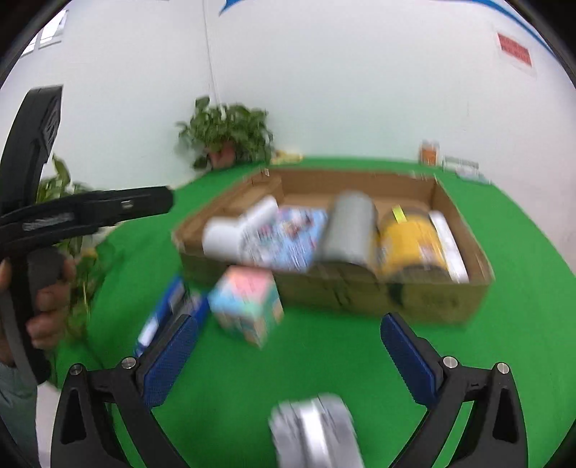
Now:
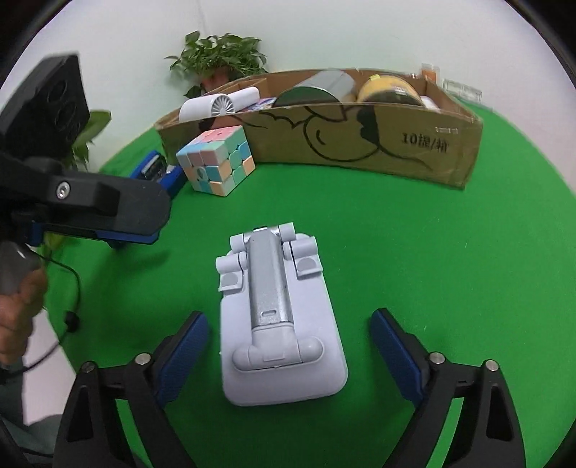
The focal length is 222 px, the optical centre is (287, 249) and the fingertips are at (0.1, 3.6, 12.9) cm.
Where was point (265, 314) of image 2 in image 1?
[318, 467]
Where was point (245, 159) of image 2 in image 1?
[275, 307]
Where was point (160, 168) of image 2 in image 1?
[184, 295]
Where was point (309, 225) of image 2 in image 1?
[338, 381]
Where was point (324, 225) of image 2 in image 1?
[351, 381]
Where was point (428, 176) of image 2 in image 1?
[437, 322]
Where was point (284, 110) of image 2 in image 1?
[321, 278]
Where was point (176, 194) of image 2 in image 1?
[204, 329]
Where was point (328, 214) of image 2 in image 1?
[353, 370]
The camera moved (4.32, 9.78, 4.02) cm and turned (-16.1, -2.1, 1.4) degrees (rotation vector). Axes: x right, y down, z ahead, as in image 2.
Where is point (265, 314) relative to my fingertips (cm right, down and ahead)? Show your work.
In image 1: (318, 467)
Lens distortion: too large to triangulate
Depth by eye ≈ 10.7 cm
Right of the camera = (x - centre x) * depth / focal length = (265 - 287) * 10.7 / 222 = -1.1 cm
Down from the camera = (y - centre y) * depth / focal length = (314 - 249) * 10.7 / 222 = 3.1 cm
Offset = (right, down, depth) - fingertips = (-1.1, 3.1, 10.7) - (0.1, 3.6, 12.9) = (-1.2, -0.5, -2.2) cm
Between the fingers? yes
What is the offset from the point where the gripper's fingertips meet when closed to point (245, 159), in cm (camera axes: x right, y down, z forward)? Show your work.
In image 1: (275, 307)
Lens distortion: too large to triangulate
Depth by eye ≈ 22.4 cm
Right of the camera ≈ -4.6 cm
Down from the camera ≈ -9.8 cm
Offset = (right, down, depth) - fingertips = (-4.6, -9.8, 22.4) - (0.1, 3.6, 12.9) = (-4.7, -13.4, 9.5) cm
Between the fingers? no
